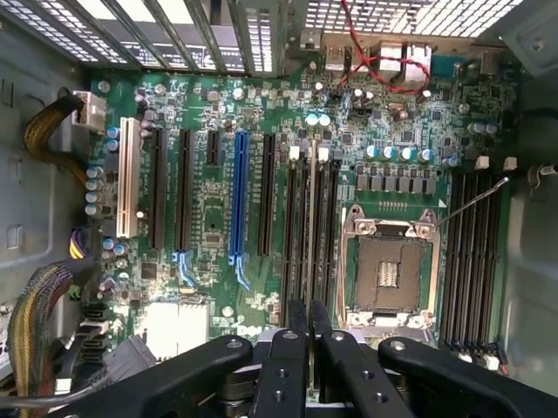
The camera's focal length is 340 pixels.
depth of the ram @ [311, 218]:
25.5 centimeters
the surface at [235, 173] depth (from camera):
24.8 centimeters
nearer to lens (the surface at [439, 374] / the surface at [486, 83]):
The surface at [439, 374]
